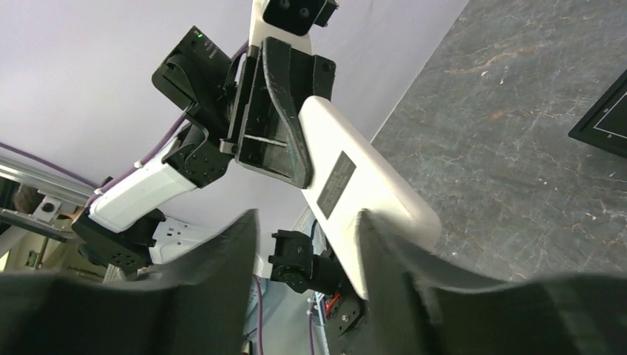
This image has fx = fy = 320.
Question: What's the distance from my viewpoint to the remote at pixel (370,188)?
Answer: Roughly 15.0 centimeters.

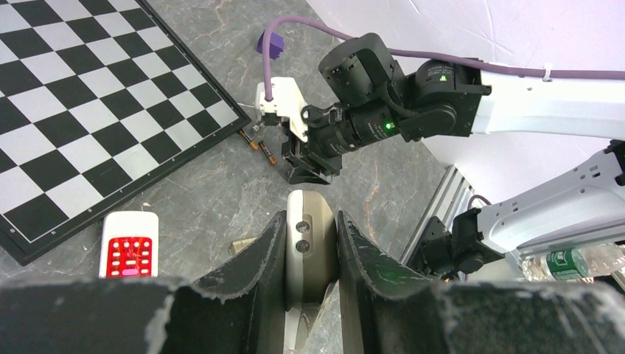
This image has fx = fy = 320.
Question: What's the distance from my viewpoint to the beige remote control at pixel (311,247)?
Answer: Roughly 12.0 centimeters.

